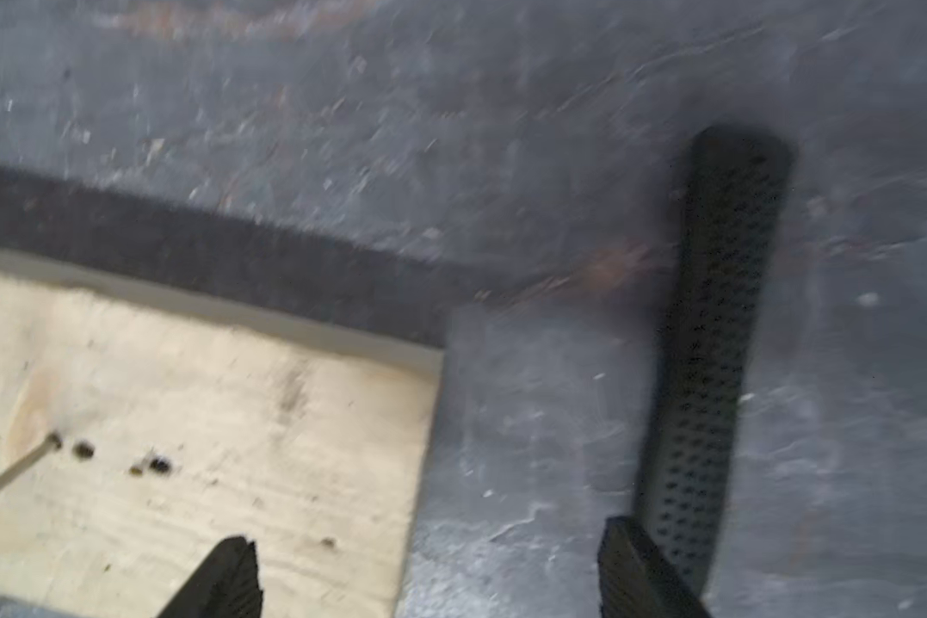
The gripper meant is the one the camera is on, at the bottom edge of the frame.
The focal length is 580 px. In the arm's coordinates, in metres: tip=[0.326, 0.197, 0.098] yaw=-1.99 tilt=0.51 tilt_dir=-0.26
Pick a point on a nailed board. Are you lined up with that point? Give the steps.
Nailed board: at (285, 410)
Going straight down, the gripper lands at: (459, 438)
Error right in the picture ≈ -0.045 m
Error up in the picture ≈ 0.015 m
Picture right, in the arm's axes = (cos(yaw), sin(yaw)) = (cos(-1.99), sin(-1.99)) = (-0.407, -0.913)
Picture up, in the arm's axes = (-sin(yaw), cos(yaw)) = (0.913, -0.407)
Move = error right × picture right + error up × picture up = -0.045 × (-0.407, -0.913) + 0.015 × (0.913, -0.407) = (0.032, 0.035) m
Target = tip + move = (0.326, 0.197) + (0.032, 0.035) = (0.358, 0.232) m
Length of the move = √(0.032² + 0.035²) = 0.047 m
Lined up (within 0.02 m)? 0.047 ≥ 0.02, so no
